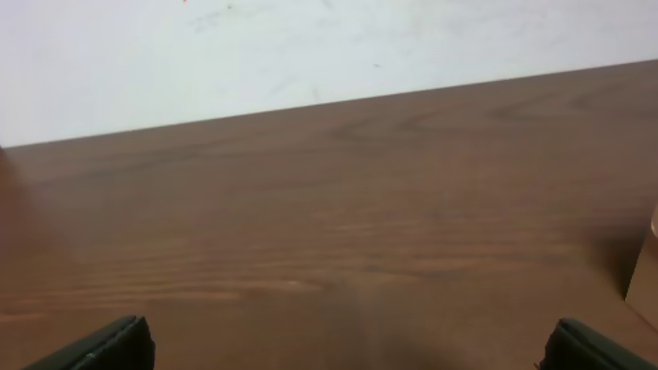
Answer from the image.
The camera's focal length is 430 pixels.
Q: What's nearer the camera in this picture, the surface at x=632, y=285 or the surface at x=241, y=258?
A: surface at x=632, y=285
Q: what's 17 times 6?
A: 17 times 6 is 102.
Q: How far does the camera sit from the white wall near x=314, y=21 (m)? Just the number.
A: 0.544
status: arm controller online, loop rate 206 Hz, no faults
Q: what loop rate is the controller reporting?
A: The controller reports a loop rate of 206 Hz.
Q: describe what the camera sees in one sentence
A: A bare dark brown wood-grain surface with a pale white area behind it, two black gripper tips at the bottom corners and part of a brown object at the right edge.
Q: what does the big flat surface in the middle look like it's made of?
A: It looks like dark brown wood or a wood-effect laminate.
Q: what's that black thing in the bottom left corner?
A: a gripper fingertip
